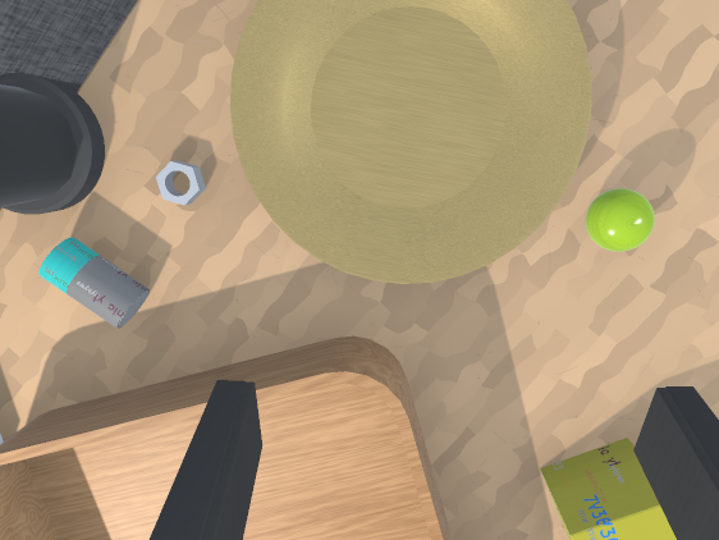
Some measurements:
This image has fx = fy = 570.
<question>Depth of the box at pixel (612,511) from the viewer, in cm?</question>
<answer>34.8 cm</answer>
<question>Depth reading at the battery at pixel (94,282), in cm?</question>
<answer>37.2 cm</answer>
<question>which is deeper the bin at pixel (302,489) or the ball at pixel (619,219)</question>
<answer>the bin</answer>
